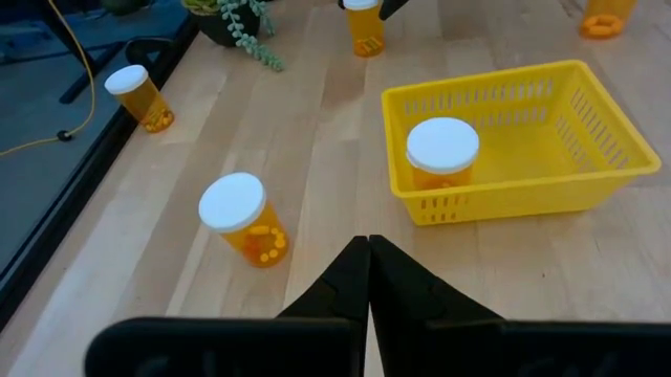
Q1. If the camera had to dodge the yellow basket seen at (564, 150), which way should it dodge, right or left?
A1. Left

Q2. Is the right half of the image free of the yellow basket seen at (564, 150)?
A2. No

